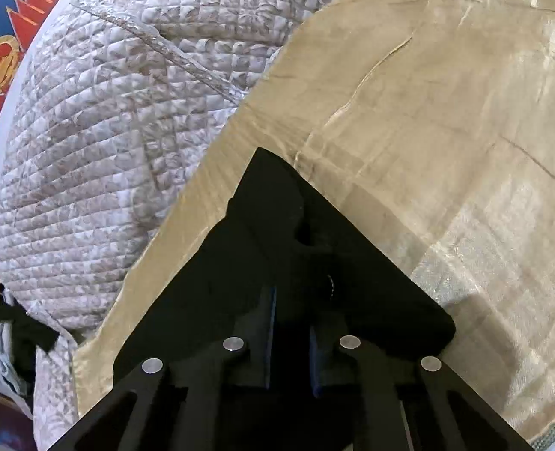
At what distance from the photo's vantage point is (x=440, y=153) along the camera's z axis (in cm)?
10.2

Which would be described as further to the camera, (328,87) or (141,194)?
(141,194)

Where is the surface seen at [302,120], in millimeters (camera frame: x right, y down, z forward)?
(20, -90, 211)

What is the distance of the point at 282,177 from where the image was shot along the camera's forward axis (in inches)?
6.37

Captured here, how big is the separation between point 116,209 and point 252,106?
1.115ft

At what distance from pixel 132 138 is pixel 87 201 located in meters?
0.19

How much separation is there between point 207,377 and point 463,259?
9.4 cm

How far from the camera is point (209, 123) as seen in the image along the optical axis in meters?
0.46

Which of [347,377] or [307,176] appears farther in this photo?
[307,176]

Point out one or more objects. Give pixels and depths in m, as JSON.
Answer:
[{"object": "quilted floral grey-beige blanket", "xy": [119, 109], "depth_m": 0.355}]

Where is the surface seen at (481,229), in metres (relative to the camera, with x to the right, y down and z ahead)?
(0.076, 0.002, 0.077)

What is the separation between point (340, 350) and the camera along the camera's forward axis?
0.234 feet

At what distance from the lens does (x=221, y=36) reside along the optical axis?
364mm

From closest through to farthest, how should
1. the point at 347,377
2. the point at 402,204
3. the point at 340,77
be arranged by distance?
the point at 347,377
the point at 402,204
the point at 340,77

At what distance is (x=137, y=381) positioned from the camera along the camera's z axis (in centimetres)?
5.9

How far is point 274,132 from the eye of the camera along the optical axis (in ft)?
0.80

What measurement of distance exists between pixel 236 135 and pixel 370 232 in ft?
0.86

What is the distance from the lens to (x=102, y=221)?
46.6cm
